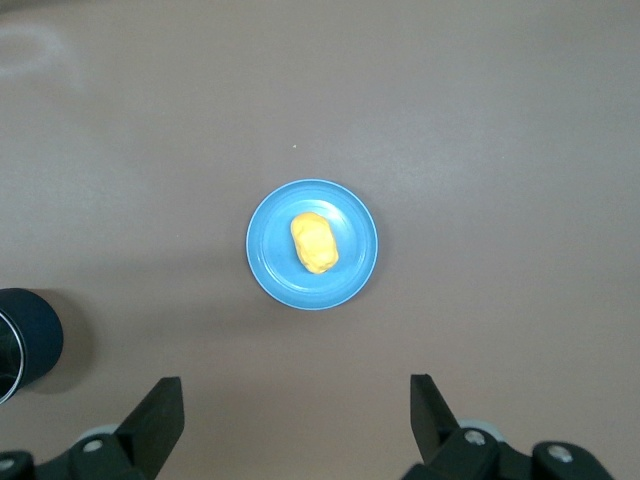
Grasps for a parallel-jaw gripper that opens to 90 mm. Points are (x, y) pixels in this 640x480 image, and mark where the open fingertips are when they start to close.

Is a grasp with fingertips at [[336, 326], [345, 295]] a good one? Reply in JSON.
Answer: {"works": false, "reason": "finger_hits_object"}

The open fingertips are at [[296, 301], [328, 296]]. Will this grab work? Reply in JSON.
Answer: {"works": false, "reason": "too_narrow"}

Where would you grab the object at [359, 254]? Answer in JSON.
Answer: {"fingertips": [[314, 286], [316, 311]]}

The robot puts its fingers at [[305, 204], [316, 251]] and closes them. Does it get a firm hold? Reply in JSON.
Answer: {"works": false, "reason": "finger_hits_object"}

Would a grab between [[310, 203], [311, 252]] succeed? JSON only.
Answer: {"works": false, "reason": "finger_hits_object"}

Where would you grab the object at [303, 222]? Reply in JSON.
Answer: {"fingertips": [[290, 249], [340, 233]]}

